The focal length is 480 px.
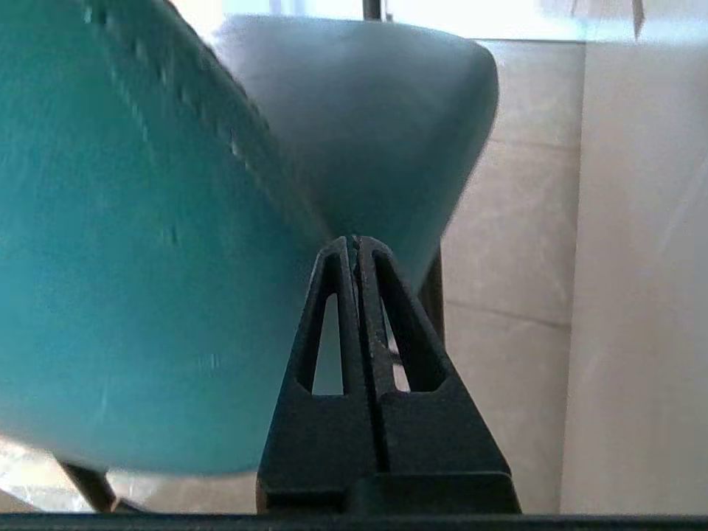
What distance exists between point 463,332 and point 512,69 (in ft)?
3.610

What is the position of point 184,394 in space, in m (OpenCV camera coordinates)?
(-0.058, 0.044, 0.156)

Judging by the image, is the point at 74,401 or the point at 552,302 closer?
the point at 74,401

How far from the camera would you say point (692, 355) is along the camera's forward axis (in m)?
0.313

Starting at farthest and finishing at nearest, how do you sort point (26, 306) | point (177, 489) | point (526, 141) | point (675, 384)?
point (526, 141), point (177, 489), point (675, 384), point (26, 306)

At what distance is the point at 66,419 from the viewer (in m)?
0.169

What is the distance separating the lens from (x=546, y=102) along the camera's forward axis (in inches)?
57.06

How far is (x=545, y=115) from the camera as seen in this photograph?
1.405 meters

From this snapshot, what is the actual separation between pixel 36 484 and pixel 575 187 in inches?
49.93

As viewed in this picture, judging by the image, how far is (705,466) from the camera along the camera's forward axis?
266 millimetres

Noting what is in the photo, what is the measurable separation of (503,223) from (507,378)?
0.405m

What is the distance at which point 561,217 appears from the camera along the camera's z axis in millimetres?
1097

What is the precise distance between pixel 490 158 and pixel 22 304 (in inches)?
49.89

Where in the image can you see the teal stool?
[66, 221]

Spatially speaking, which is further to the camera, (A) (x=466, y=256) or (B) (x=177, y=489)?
(A) (x=466, y=256)

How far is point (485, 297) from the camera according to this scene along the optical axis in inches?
37.54

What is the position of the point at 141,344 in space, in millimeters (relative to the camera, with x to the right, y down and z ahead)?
(-65, 24, 140)

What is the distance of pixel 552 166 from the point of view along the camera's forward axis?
1.236 meters
